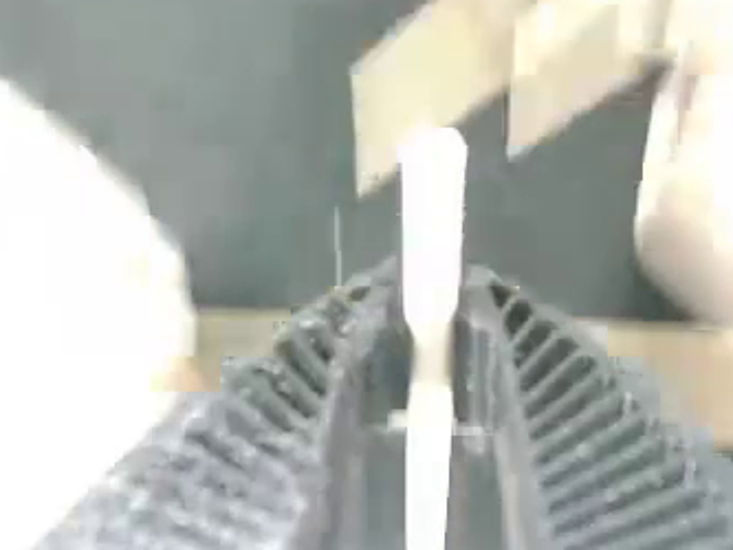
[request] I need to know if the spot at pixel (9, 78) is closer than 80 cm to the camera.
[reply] Yes.
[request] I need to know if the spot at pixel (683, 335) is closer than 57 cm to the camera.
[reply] Yes.
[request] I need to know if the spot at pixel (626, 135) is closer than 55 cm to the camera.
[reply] Yes.
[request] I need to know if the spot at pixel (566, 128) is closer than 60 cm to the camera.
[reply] Yes.
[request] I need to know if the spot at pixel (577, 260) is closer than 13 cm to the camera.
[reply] No.
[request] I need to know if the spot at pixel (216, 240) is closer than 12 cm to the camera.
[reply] No.
